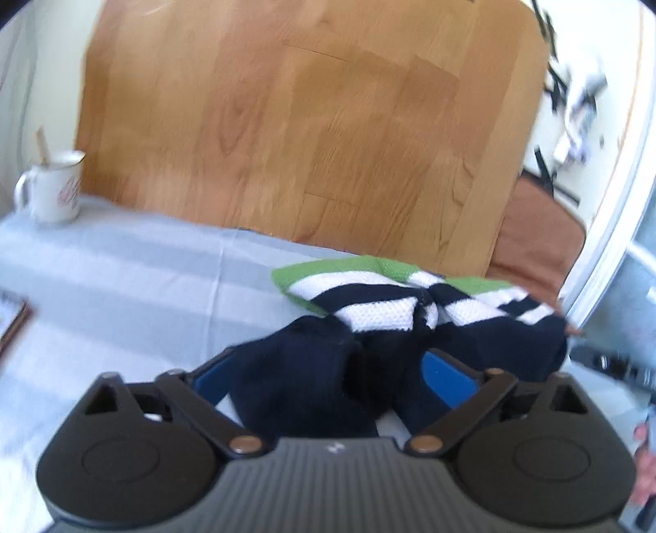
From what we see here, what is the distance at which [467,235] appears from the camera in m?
0.53

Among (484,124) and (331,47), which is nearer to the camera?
(331,47)

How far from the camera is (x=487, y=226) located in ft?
1.71

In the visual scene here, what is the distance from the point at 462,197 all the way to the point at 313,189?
260 millimetres

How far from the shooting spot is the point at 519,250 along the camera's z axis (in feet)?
1.83

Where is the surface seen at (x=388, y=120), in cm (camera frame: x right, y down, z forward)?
(8.1, -24.3, 41.6)

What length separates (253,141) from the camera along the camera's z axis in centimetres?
40.6

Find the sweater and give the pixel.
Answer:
[410,328]

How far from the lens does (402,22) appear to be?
32.7 cm

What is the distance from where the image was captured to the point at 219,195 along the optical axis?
1.432 ft

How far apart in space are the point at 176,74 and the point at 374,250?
0.43 metres

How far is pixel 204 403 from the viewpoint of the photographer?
0.241ft

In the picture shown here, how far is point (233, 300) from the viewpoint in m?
0.30

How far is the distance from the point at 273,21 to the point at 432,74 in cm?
25.2

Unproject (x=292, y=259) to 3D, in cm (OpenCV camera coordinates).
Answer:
(-5.9, -2.9, 42.8)

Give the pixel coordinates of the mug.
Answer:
(53, 191)

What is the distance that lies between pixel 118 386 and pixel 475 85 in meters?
0.57

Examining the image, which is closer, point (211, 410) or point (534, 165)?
point (211, 410)

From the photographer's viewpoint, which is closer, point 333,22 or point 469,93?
point 333,22
